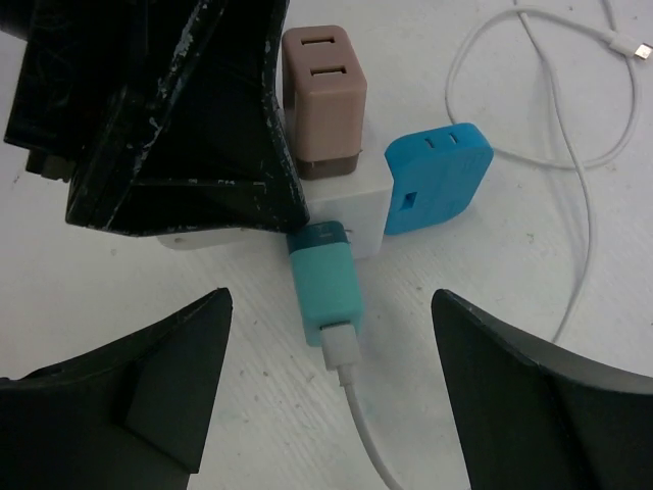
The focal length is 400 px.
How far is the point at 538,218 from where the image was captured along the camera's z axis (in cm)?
25.1

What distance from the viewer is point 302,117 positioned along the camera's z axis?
140 mm

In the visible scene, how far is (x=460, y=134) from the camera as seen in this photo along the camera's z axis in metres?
0.189

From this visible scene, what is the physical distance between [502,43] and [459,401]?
0.248 metres

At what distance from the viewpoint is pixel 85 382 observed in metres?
0.066

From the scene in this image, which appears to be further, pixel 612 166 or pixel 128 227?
pixel 612 166

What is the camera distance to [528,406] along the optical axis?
7.6 cm

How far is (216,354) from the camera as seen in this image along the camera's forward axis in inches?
5.23

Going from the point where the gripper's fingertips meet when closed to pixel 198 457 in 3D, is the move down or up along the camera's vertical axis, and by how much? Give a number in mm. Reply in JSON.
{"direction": "down", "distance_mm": 42}

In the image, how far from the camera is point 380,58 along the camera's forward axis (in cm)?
27.4

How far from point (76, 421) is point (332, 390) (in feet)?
0.661

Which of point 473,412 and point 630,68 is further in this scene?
point 630,68

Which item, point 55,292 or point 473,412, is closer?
point 473,412

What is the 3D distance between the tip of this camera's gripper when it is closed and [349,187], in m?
0.048

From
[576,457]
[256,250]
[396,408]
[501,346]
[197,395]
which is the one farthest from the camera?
[256,250]

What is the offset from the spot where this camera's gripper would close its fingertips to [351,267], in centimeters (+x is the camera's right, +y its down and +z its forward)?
(0.8, -1.1, 1.5)

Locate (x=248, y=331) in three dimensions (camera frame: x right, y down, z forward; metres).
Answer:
(-0.056, 0.052, 0.259)

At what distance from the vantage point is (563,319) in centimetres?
24.2

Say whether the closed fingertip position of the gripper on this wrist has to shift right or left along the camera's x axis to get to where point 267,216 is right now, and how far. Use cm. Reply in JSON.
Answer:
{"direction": "left", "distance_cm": 2.4}

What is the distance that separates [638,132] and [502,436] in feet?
0.833

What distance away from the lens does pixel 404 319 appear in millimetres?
251

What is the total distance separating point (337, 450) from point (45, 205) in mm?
264

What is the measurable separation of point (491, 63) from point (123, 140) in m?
0.253

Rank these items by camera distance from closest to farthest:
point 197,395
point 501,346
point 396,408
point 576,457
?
point 576,457 < point 501,346 < point 197,395 < point 396,408

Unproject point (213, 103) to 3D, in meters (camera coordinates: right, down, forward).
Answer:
(-0.032, -0.039, 0.105)

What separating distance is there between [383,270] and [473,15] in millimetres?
185

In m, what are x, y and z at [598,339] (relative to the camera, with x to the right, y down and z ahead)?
(0.158, 0.053, 0.239)
